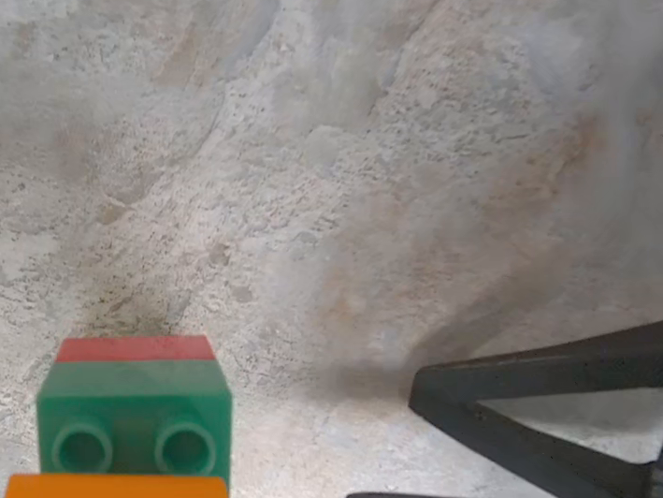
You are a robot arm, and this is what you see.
Question: How far is it from the spot at [563, 480] over to the spot at [80, 292]? (in centimeters) A rough figure will do. Leave out the unit.
Answer: 14

Question: What depth does the camera see the spot at [361, 395] at? (in centimeters) A rough figure will do. Leave out the unit.
Answer: 20

Question: Could you check which is nearer to the camera, the spot at [50, 2] or the spot at [524, 450]?
Answer: spot at [50, 2]

